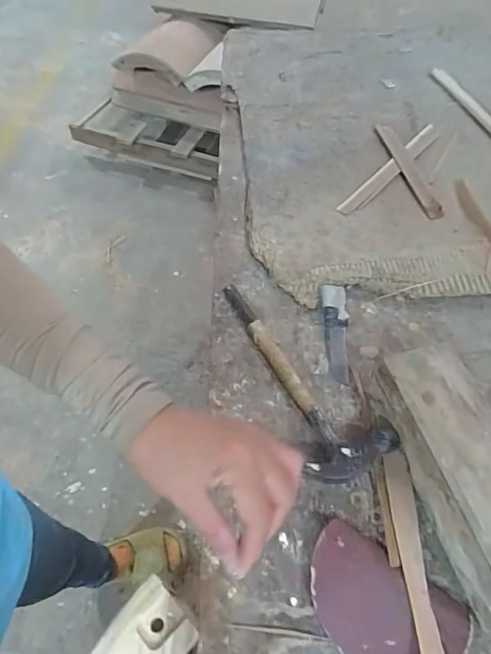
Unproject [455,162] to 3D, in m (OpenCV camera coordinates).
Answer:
(0.288, -0.226, 0.607)

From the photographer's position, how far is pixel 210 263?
63.73 inches

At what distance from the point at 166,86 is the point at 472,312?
5.674 ft

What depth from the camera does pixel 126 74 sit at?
6.089 feet

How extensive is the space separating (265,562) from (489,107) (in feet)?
2.301

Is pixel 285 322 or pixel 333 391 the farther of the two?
pixel 285 322

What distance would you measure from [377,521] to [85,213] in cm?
170.9

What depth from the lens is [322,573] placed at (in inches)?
13.73

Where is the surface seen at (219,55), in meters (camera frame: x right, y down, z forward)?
(-0.125, -1.282, 2.091)

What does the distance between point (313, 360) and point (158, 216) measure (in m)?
1.453

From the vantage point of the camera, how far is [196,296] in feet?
5.069

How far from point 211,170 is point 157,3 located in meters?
0.856

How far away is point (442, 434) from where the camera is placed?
350 mm

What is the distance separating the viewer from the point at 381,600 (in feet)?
1.095

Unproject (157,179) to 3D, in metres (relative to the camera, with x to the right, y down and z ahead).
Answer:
(-0.380, -0.634, 1.904)

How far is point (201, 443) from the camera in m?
0.279

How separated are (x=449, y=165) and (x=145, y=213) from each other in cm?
138.3

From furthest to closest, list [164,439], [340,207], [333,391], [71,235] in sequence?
[71,235] > [340,207] > [333,391] > [164,439]

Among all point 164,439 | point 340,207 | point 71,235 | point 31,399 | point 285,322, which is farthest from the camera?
point 71,235

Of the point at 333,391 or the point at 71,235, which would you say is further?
the point at 71,235

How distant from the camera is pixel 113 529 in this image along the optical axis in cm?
114.7

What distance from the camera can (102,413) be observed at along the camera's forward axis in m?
0.287

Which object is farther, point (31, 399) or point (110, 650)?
point (31, 399)
